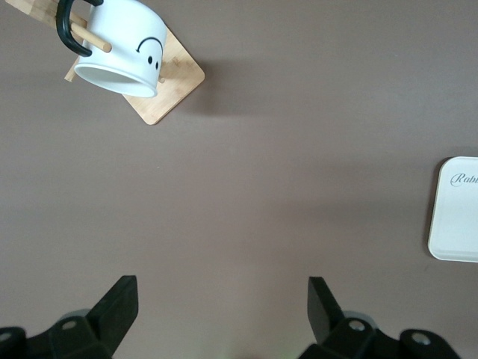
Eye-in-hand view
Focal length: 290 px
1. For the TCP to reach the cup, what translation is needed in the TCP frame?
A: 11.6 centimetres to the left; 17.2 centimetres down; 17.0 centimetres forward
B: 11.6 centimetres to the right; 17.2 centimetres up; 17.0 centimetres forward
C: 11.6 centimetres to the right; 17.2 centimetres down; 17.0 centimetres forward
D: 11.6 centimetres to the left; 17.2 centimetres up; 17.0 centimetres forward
D
